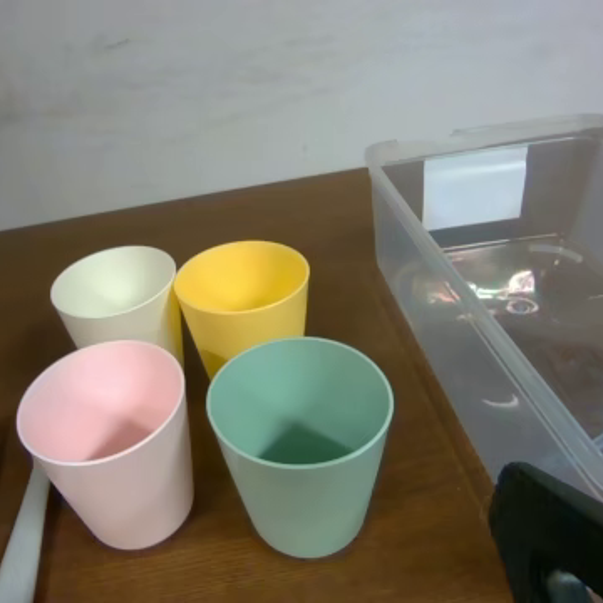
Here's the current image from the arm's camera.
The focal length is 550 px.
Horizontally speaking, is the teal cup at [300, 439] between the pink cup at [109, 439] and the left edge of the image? no
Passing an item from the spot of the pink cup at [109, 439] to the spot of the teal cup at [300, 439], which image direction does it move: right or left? right
